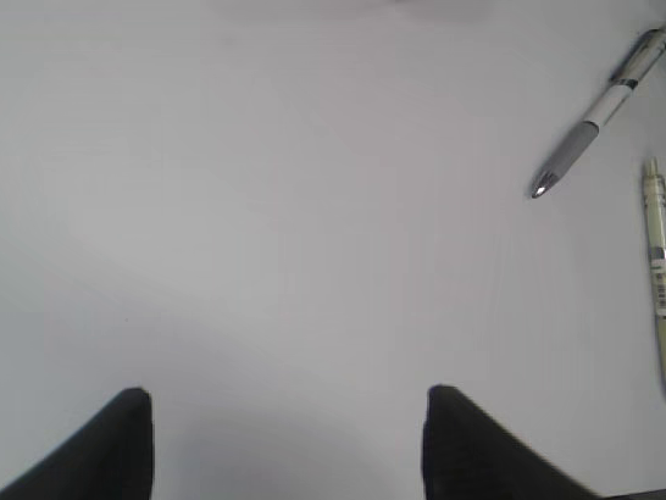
Centering the tool tip on the pen seen at (x=653, y=43) calls for a sideways translation of twenty-one centimetres right.
The pen seen at (x=653, y=43) lies ahead of the gripper tips, along the gripper axis, by twenty-seven centimetres.
On the wrist cam picture, the pen seen at (x=653, y=43) is away from where the fingers aim, vertically, by seven centimetres up.
